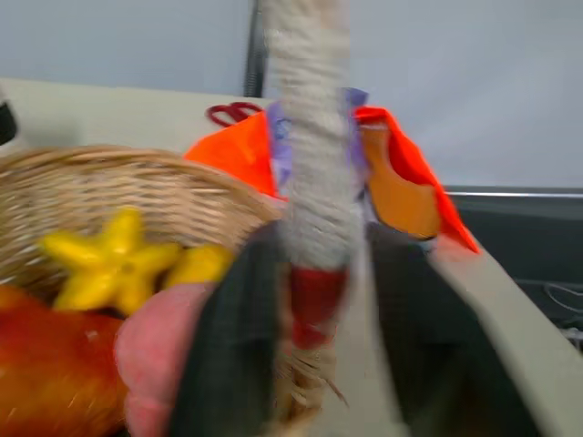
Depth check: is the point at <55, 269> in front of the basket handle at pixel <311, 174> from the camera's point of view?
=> Nope
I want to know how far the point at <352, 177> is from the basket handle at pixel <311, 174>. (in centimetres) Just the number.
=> 1.1
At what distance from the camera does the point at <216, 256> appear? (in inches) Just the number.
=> 7.9
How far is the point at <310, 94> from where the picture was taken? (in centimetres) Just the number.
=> 7.9
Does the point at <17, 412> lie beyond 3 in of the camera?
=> Yep
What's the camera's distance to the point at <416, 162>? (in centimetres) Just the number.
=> 36.2
